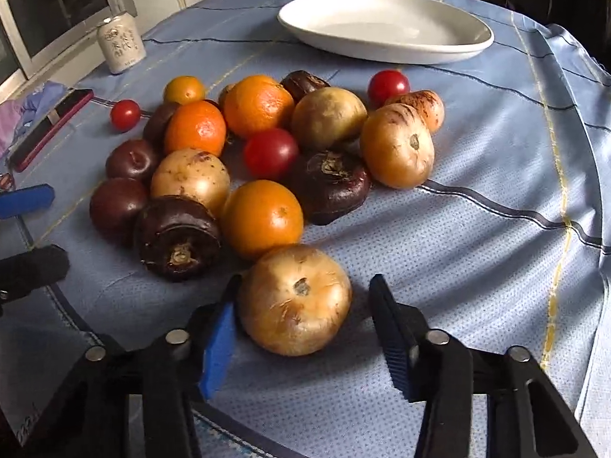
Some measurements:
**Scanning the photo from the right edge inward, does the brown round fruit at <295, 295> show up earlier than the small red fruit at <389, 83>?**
no

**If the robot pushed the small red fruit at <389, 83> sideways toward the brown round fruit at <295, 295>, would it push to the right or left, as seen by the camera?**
left

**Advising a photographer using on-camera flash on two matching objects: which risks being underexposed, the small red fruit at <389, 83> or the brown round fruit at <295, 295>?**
the small red fruit

